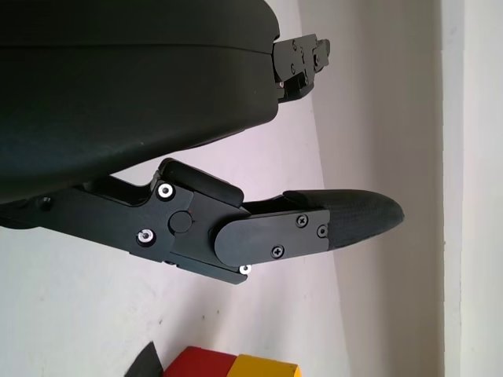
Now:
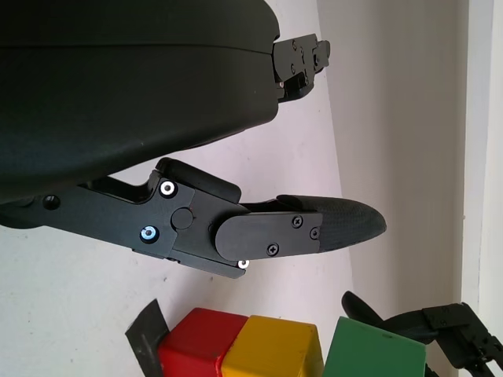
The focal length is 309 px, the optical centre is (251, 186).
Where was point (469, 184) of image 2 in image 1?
[448, 216]
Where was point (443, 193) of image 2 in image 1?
[424, 223]
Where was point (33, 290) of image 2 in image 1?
[42, 345]
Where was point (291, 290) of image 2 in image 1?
[280, 319]
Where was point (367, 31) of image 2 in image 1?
[350, 73]
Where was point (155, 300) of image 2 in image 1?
[151, 342]
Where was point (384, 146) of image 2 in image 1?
[369, 178]
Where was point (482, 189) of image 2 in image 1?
[459, 221]
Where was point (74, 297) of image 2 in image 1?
[78, 347]
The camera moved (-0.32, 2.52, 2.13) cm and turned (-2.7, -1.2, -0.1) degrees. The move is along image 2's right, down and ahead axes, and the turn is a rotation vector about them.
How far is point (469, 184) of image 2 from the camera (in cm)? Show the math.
In image 1: (448, 216)
Lens distortion: small
Without the rotation = (448, 216) rotated by (2.7, 1.2, 0.1) degrees = (456, 202)
Shift in y = 202 − 184 = 18 px
Pixels from centre = 202 − 186 = 16 px
Depth = (focal length × move down − pixels from centre × move ahead) / shift = (309 × 2.52 − 16 × 2.13) / 18 = (778.68 − 34.08) / 18 = 744.6 / 18 = 41.4 cm
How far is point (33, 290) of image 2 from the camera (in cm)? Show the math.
In image 1: (42, 345)
Lens distortion: small
Without the rotation = (42, 345) rotated by (2.7, 1.2, 0.1) degrees = (56, 325)
Shift in y = 325 − 290 = 35 px
Pixels from centre = 325 − 186 = 139 px
Depth = (focal length × move down − pixels from centre × move ahead) / shift = (309 × 2.52 − 139 × 2.13) / 35 = (778.68 − 296.07) / 35 = 482.61 / 35 = 13.8 cm
